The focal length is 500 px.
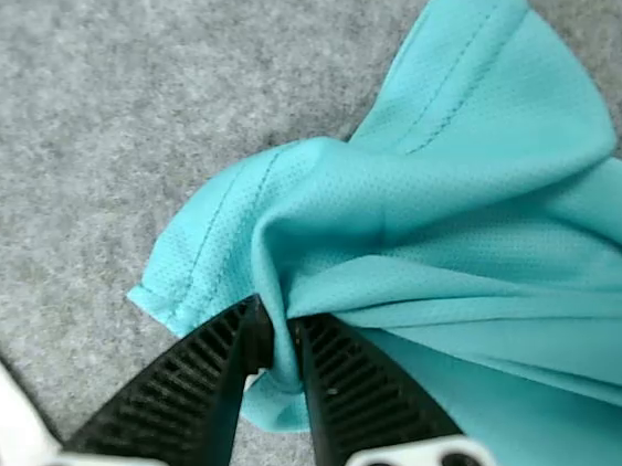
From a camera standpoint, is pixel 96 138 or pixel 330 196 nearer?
pixel 330 196

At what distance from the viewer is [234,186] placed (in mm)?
129

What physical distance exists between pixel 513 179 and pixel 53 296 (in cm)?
13.6

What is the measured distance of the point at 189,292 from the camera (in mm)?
133

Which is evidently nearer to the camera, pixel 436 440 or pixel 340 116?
pixel 436 440

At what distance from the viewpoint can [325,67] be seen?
0.141 meters

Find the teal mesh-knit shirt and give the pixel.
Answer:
(485, 244)

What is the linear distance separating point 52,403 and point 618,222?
0.171 m

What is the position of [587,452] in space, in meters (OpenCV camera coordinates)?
(0.071, 0.056, 0.132)

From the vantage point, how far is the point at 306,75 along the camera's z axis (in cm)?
14.2

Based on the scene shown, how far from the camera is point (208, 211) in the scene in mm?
130

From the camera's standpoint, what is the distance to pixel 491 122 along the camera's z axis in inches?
5.01

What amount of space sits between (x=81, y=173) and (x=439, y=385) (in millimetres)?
119

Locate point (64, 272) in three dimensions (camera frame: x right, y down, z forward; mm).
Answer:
(-76, 12, 154)

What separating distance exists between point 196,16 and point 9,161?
7.2cm

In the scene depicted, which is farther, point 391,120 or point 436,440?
point 391,120

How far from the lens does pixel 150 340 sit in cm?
15.5

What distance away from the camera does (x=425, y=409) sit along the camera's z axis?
0.286ft
